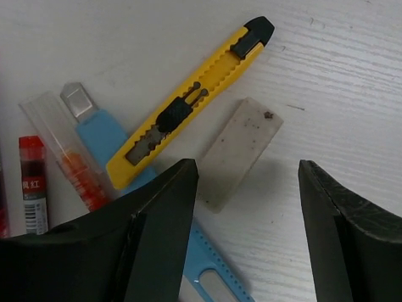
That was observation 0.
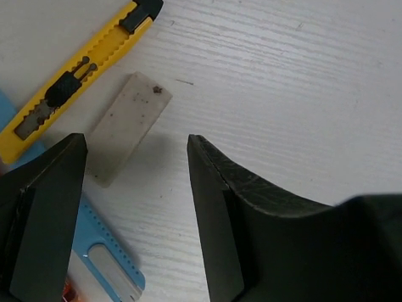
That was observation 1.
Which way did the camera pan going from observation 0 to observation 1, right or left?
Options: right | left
right
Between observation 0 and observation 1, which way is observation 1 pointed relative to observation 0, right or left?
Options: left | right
right
